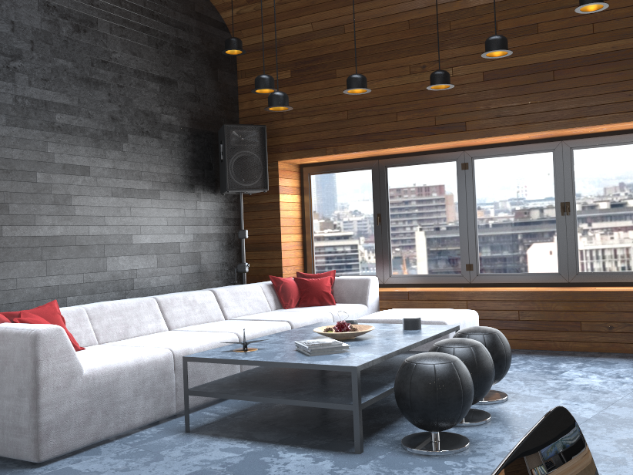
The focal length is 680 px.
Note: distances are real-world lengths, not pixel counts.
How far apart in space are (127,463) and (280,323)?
82.8 inches

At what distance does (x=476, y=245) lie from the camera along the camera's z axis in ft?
22.5

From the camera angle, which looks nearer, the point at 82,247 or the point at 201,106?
the point at 82,247

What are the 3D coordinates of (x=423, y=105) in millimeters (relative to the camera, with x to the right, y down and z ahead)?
(1049, -1290, 6627)

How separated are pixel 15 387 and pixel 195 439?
3.17ft

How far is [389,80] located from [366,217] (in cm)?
152

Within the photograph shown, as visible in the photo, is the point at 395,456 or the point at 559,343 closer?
the point at 395,456

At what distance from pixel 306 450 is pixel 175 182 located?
12.9ft

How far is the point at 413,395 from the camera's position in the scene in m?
3.33

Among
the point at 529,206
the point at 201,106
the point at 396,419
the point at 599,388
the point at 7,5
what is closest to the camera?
the point at 396,419

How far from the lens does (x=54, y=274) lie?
5.51 m

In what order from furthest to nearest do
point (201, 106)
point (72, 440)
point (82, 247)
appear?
point (201, 106)
point (82, 247)
point (72, 440)

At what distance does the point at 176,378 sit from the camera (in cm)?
426

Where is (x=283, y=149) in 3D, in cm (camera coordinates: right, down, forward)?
(-36, -95, 745)

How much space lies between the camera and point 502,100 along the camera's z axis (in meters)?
6.24

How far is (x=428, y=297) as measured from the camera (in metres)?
6.64

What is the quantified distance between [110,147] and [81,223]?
0.76 m

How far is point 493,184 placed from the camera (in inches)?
267

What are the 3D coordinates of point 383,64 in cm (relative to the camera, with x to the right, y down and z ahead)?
(68, -174, 684)

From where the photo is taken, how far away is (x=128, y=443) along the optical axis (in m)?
3.76

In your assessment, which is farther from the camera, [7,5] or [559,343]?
[559,343]

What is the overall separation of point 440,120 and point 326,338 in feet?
10.6

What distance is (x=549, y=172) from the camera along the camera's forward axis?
650cm
